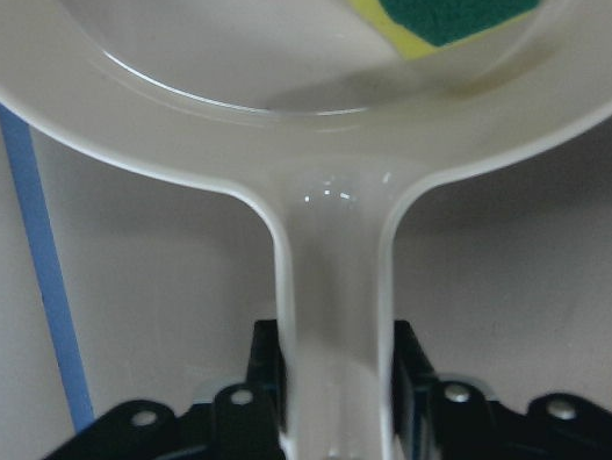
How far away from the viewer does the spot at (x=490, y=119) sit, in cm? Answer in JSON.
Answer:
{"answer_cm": 16.4}
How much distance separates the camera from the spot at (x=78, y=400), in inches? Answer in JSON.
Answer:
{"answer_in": 9.1}
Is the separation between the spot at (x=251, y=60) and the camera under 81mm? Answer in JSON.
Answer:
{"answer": false}
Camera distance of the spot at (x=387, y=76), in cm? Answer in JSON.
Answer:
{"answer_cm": 18.9}
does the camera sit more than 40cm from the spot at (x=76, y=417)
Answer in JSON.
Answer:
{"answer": false}
